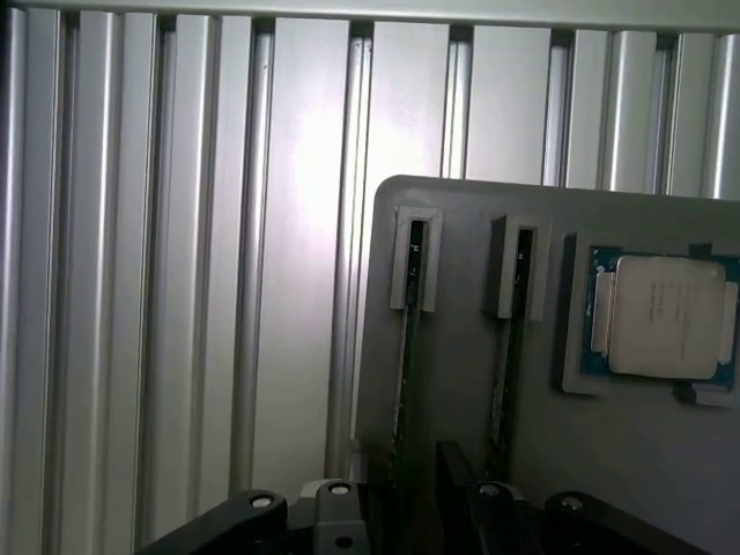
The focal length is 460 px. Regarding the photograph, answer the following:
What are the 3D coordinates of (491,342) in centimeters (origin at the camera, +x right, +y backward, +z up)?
(4.7, -17.4, -2.3)

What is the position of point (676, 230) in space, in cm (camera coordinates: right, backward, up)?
(11.6, -16.9, 2.0)

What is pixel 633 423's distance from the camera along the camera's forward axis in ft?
0.565

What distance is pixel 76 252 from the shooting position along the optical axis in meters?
0.190

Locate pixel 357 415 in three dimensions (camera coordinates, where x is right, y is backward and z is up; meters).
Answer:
(-0.004, -0.177, -0.052)

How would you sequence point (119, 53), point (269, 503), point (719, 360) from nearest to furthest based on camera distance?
point (269, 503) → point (719, 360) → point (119, 53)

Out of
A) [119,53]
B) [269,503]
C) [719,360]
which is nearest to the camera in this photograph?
[269,503]

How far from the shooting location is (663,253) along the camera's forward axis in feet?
0.549

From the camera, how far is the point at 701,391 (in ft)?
0.529

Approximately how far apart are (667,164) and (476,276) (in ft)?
0.292

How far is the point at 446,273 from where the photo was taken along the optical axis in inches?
6.87

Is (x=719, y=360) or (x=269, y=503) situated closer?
(x=269, y=503)

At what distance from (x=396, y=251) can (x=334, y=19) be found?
0.104 metres

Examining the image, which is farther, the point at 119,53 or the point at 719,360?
the point at 119,53

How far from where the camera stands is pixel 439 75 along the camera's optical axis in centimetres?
18.2

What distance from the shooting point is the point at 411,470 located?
0.176 meters

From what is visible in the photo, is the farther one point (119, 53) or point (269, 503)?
point (119, 53)

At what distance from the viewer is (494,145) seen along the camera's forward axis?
0.592ft

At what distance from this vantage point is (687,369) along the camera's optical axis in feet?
0.520

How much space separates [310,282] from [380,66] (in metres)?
0.092

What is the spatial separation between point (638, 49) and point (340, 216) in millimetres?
135

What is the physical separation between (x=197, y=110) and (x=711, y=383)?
8.77 inches

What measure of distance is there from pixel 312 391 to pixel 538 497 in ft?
0.320
